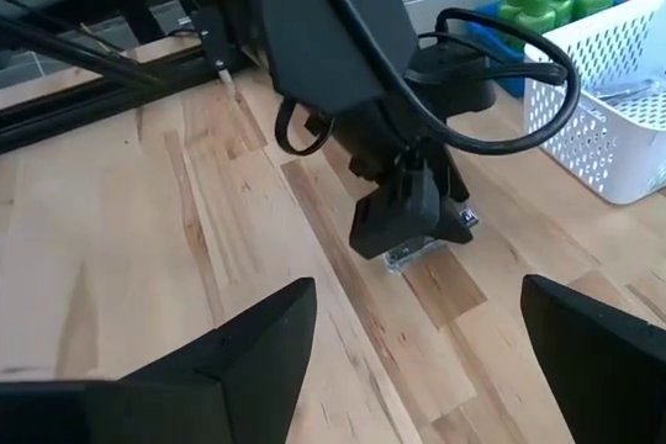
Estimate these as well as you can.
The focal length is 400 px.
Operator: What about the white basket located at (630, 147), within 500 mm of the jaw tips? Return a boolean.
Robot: True
